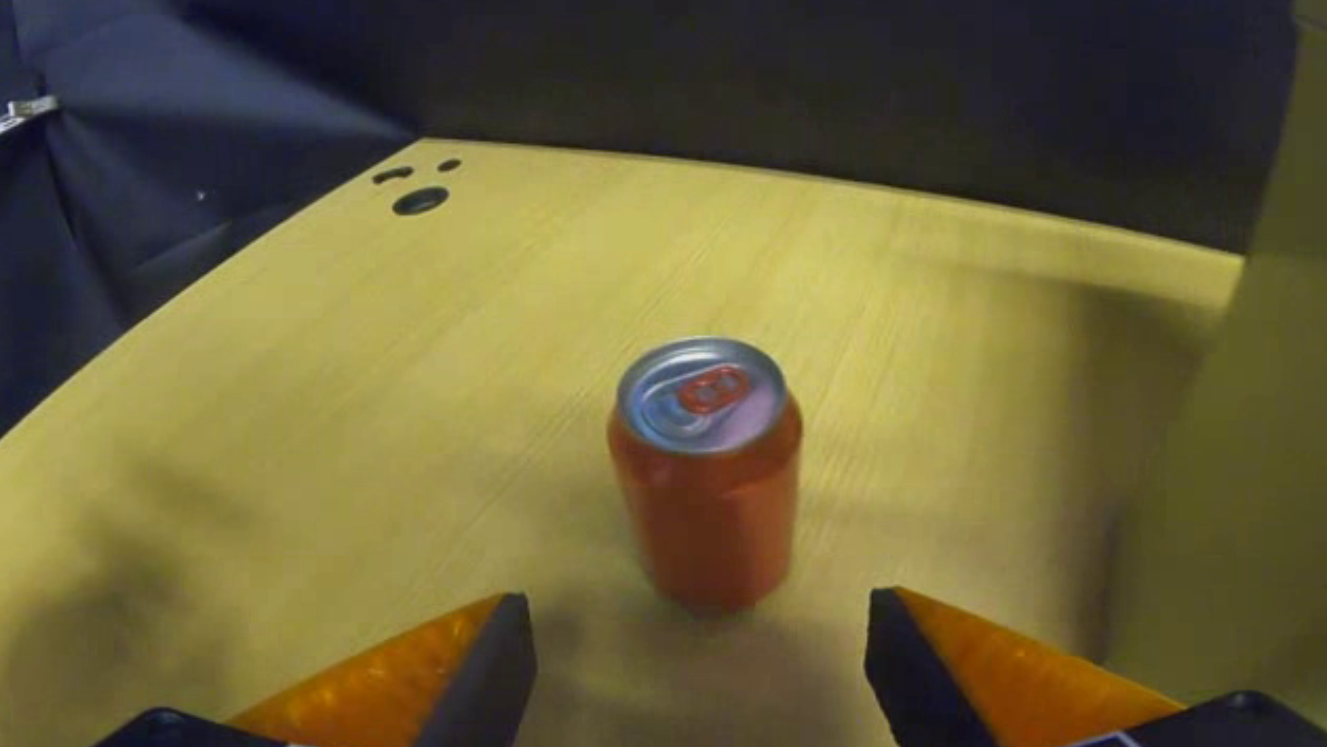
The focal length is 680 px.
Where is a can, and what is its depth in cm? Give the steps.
Position in the image: (701, 431)
Endpoints: (617, 474), (796, 474)
Apparent size = 796 - 617 = 179 px
True size ≈ 5.7 cm
Depth = focal length * true size / apparent size = 680 * 5.7 / 179 = 21.7 cm
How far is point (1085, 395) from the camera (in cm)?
33.2
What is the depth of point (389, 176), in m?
0.666
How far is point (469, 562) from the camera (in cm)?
28.6
